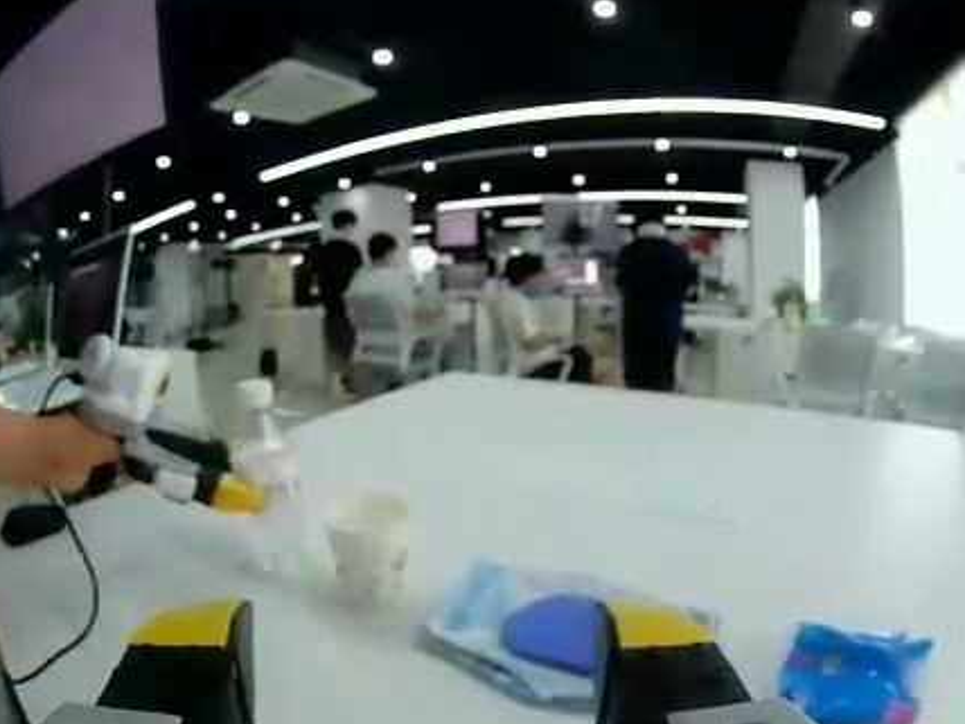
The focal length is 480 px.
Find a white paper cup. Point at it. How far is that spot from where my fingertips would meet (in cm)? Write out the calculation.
Where the fingertips would meet: pixel (458, 593), depth ≈ 12.8 cm
White paper cup: pixel (370, 522), depth ≈ 37.5 cm
Forward = object depth − fingertip depth = 37.5 − 12.8 = 24.7 cm
Right of the fingertips ≈ -4.9 cm
Down from the fingertips ≈ 4.4 cm
Straight-line distance = √(forward² + right² + down²) = √(24.7² + (-4.9)² + 4.4²) = 25.6 cm
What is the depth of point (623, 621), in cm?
9.2
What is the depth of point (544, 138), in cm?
468.9
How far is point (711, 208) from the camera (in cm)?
480.2
